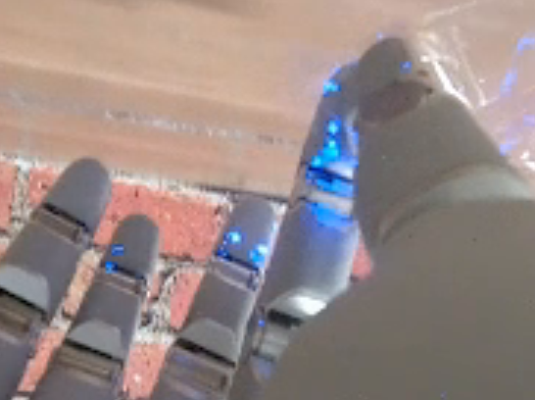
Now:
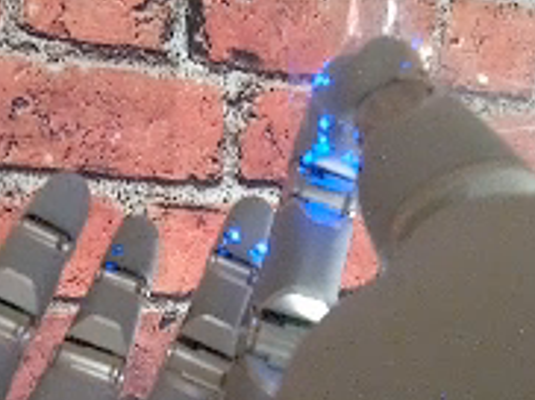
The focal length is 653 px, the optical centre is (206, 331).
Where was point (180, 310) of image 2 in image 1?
out of view
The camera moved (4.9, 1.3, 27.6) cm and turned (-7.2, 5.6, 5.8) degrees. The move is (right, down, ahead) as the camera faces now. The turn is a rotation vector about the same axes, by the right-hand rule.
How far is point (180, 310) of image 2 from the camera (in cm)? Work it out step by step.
Match in image 1: out of view, so can't triangulate
Estimated depth ≈ 43.0 cm
